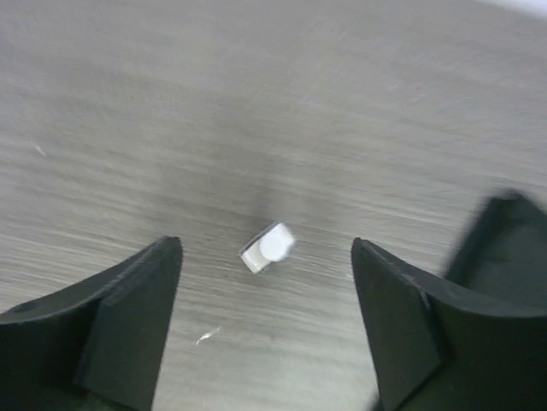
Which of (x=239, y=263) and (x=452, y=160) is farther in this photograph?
(x=452, y=160)

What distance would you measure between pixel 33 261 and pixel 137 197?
0.081 metres

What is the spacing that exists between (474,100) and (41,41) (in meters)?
0.348

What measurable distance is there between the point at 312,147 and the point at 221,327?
0.487 ft

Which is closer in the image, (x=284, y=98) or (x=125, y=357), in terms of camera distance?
(x=125, y=357)

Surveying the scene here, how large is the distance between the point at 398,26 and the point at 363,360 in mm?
271

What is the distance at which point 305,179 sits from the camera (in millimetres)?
256

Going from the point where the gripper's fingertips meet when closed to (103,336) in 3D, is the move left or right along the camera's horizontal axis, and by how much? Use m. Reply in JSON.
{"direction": "left", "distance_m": 0.038}

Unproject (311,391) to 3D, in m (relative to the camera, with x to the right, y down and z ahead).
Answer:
(0.026, 0.130, 0.235)

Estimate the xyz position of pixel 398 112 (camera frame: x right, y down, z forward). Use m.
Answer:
(0.101, -0.077, 0.272)

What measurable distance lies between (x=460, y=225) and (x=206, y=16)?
26.2cm

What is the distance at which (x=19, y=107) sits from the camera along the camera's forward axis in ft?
0.793

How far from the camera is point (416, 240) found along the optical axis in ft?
0.846

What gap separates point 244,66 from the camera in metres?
0.264

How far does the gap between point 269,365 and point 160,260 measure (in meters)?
0.150

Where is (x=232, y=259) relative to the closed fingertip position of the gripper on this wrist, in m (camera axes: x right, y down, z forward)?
(-0.027, 0.020, 0.093)

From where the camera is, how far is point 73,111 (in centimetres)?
24.5

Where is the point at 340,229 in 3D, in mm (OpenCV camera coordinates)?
(50, 16, 253)

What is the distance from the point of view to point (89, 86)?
249 millimetres

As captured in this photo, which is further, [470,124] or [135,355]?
[470,124]

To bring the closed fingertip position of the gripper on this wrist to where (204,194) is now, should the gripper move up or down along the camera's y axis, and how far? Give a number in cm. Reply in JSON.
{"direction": "up", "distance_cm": 2.7}

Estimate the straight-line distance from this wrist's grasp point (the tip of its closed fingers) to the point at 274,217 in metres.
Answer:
0.101

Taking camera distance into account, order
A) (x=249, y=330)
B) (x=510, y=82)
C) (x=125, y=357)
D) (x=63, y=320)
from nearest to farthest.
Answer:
(x=63, y=320), (x=125, y=357), (x=249, y=330), (x=510, y=82)

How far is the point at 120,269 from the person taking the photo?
0.346 feet

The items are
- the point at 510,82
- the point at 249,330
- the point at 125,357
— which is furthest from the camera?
the point at 510,82

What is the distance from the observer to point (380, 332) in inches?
4.48

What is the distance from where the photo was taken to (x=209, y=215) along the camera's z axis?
9.64 inches
